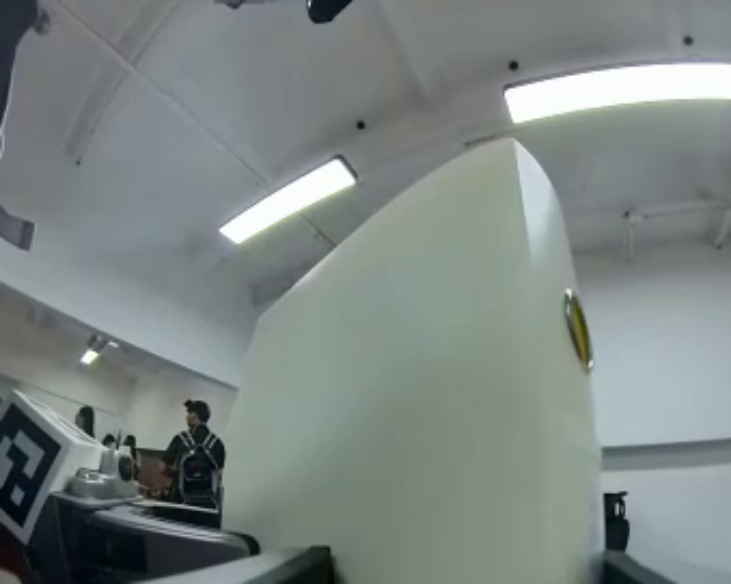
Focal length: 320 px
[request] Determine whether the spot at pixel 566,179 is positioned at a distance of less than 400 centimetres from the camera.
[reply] yes
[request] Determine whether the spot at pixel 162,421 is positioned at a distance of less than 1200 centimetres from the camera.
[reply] yes
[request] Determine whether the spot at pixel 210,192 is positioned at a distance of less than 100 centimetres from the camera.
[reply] no
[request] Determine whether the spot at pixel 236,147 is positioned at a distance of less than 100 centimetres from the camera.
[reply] no
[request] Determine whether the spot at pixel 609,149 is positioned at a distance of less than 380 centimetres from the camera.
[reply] yes
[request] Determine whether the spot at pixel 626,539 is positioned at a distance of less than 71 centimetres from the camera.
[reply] no
